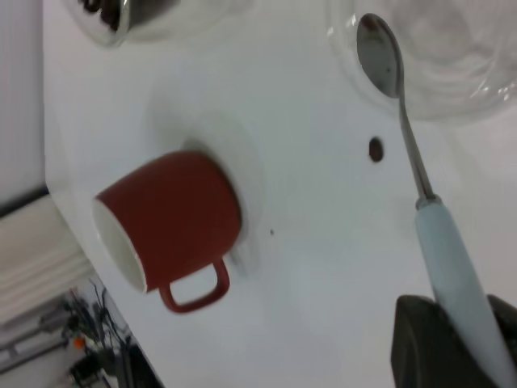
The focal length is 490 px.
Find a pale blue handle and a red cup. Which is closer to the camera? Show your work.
Pale blue handle: pixel (458, 291), depth: about 11.6 cm
Red cup: pixel (167, 220), depth: about 34.0 cm
Compare the depths: 11.6 < 34.0
Answer: pale blue handle
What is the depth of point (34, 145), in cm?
84.7
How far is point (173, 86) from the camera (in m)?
0.38
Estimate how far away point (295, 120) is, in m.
0.28
